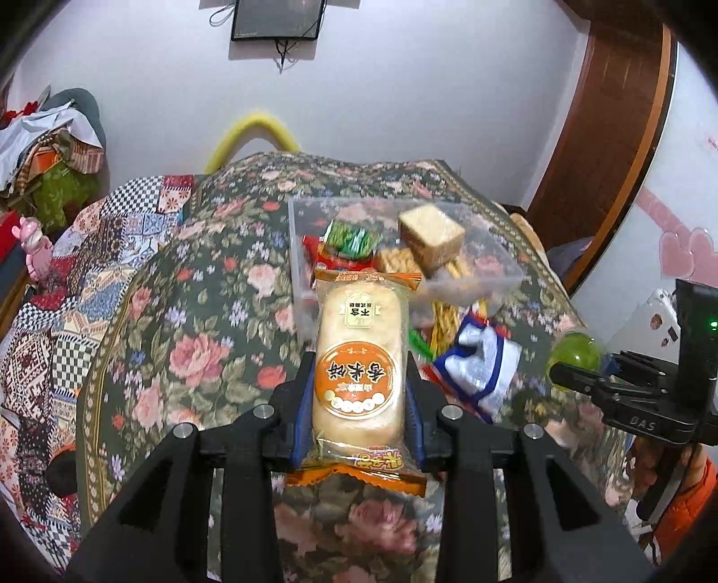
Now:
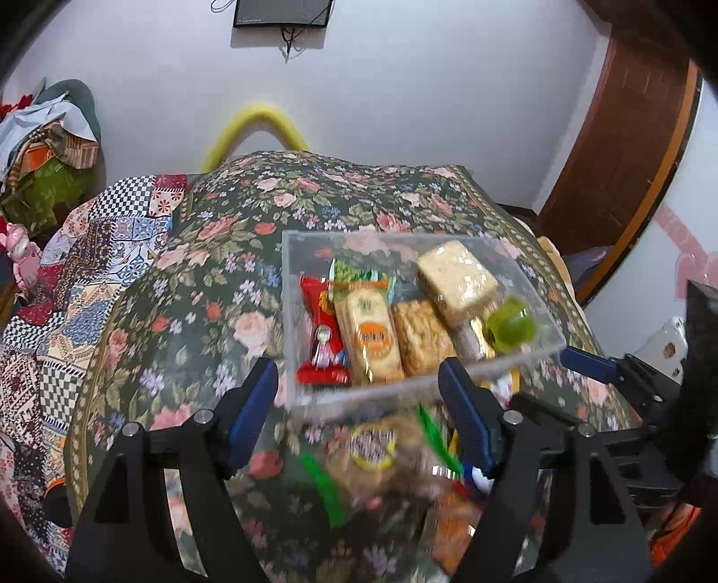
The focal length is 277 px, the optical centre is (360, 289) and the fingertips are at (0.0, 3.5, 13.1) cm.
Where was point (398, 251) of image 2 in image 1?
[381, 220]
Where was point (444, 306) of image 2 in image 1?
[421, 245]
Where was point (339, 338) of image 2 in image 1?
[333, 267]
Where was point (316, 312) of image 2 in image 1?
[315, 259]
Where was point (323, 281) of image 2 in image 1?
[320, 239]
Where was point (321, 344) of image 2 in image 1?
[319, 272]
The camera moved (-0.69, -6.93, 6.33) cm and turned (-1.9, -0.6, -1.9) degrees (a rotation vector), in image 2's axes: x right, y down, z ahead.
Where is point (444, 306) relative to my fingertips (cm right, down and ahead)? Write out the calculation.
Same point in image 1: (421, 245)
Lens distortion: small
Without the rotation = (421, 245) rotated by (1.9, 0.6, 1.9) degrees = (426, 238)
Parallax in y = 238 - 306 = -68 px
Pixels from centre = 238 - 289 = -51 px
Depth = (focal length · move down - pixels from centre · move ahead) / parallax = (277 · (-6.93) - (-51) · 6.33) / (-68) = (-1919.61 - (-322.83)) / (-68) = -1596.78 / (-68) = 23.5 cm
Right of the camera ≈ 7.4 cm
Down from the camera ≈ 1.5 cm
From the fingertips = (right, down, depth) - fingertips = (7.4, 1.5, 23.5) - (0.0, 3.5, 13.1) = (7.4, -2.0, 10.4) cm
If I closed now, would that point be between the fingertips? no
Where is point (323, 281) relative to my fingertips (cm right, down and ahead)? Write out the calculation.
Same point in image 1: (320, 239)
Lens distortion: small
Without the rotation = (320, 239) rotated by (1.9, 0.6, 1.9) degrees = (325, 228)
Parallax in y = 228 - 281 = -53 px
Pixels from centre = 228 - 289 = -61 px
Depth = (focal length · move down - pixels from centre · move ahead) / parallax = (277 · (-6.93) - (-61) · 6.33) / (-53) = (-1919.61 - (-386.13)) / (-53) = -1533.48 / (-53) = 28.9 cm
Right of the camera = (x - centre x) · depth / focal length = (323 - 360) · 28.9 / 277 = -3.9 cm
Down from the camera = (y - centre y) · depth / focal length = (281 - 289) · 28.9 / 277 = -0.8 cm
From the fingertips = (right, down, depth) - fingertips = (-3.9, -0.8, 28.9) - (0.0, 3.5, 13.1) = (-3.9, -4.3, 15.8) cm
If I closed now, would that point be between the fingertips? no
